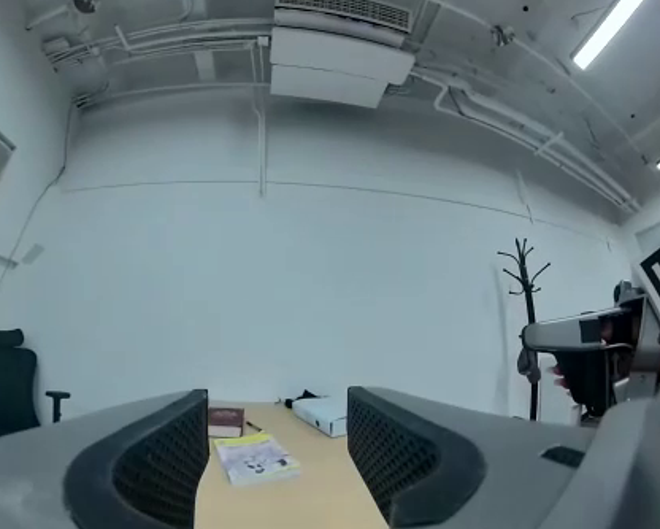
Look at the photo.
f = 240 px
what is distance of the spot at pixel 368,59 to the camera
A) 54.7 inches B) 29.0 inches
A)
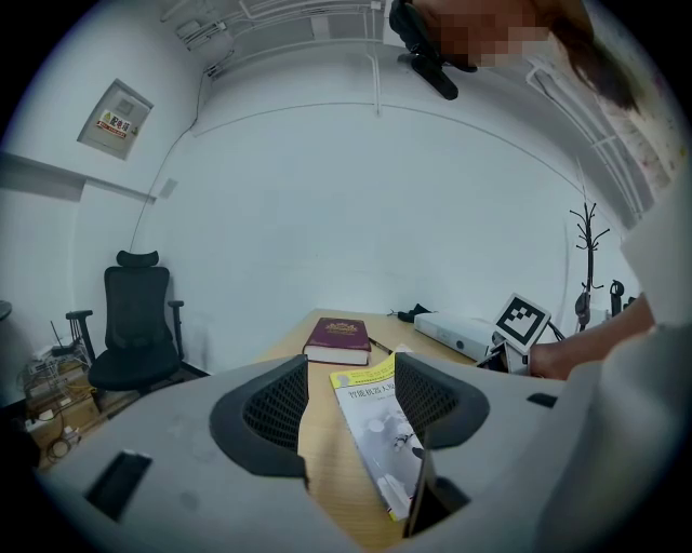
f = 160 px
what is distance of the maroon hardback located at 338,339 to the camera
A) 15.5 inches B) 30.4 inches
A)
